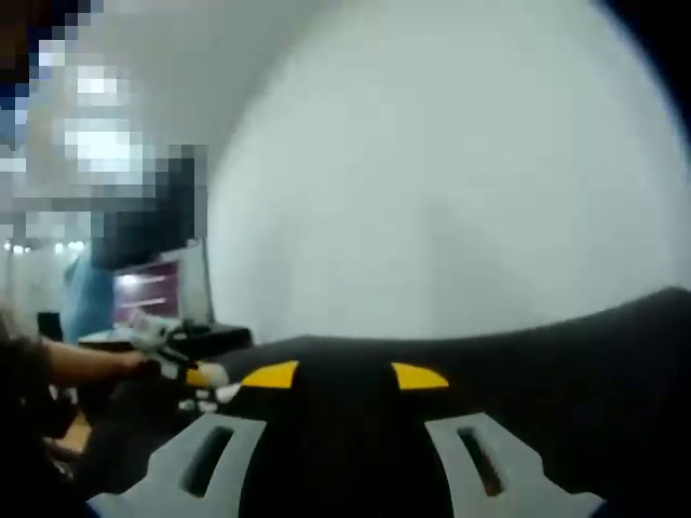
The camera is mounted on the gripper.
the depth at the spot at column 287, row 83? 91.9 centimeters
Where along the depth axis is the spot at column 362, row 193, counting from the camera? 62.9 centimeters
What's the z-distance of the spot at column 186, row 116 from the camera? 121.6 centimeters
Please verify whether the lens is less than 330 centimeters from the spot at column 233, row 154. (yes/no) yes
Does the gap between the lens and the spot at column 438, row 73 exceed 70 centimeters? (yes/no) no
